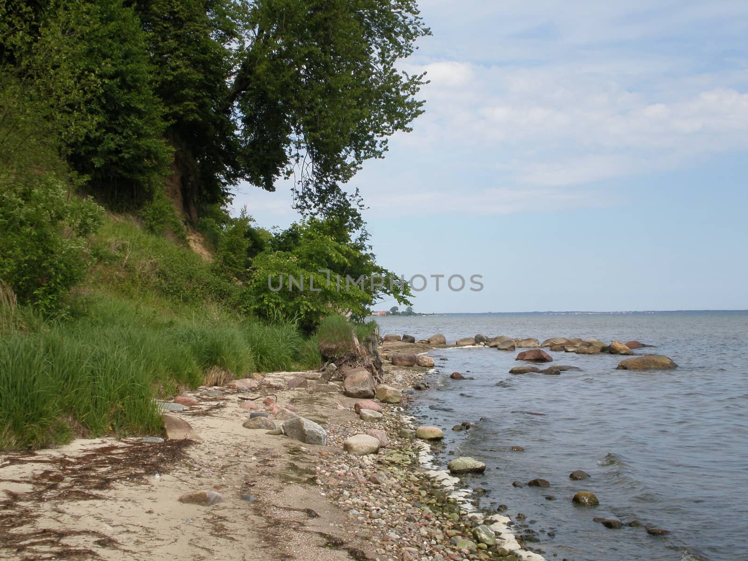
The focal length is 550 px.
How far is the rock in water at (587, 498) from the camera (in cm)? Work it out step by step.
Endpoints: (572, 498), (599, 502)
Real size ≈ 33.1 cm
Size in pixels = sqrt((599 - 572)^2 + (502 - 498)^2) = 27 px
Distance = focal length * real size / size in pixels = 550 * 33.1 / 27 = 674.3 cm
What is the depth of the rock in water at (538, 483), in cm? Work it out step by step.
Endpoints: (527, 482), (550, 485)
Real size ≈ 29.8 cm
Size in pixels = sqrt((550 - 527)^2 + (485 - 482)^2) = 23 px
Distance = focal length * real size / size in pixels = 550 * 29.8 / 23 = 712.6 cm
